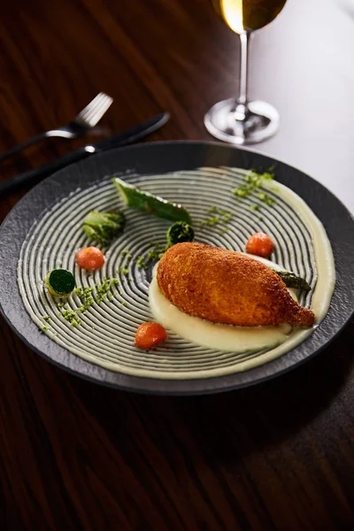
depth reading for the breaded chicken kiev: 78.8 cm
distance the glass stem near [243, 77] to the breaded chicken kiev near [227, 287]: 29.1 cm
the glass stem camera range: 100.1 cm
